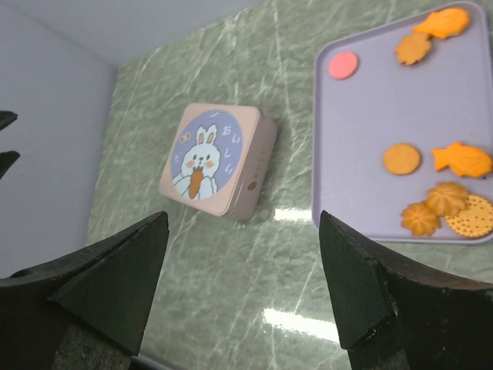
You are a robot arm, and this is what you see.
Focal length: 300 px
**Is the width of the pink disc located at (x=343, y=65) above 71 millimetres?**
No

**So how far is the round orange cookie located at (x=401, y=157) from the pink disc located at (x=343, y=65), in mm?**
173 millimetres

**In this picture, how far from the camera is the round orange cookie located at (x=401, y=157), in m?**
0.384 metres

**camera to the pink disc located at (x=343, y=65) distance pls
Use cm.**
46.1 centimetres

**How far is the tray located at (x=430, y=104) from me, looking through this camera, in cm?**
38.7 centimetres

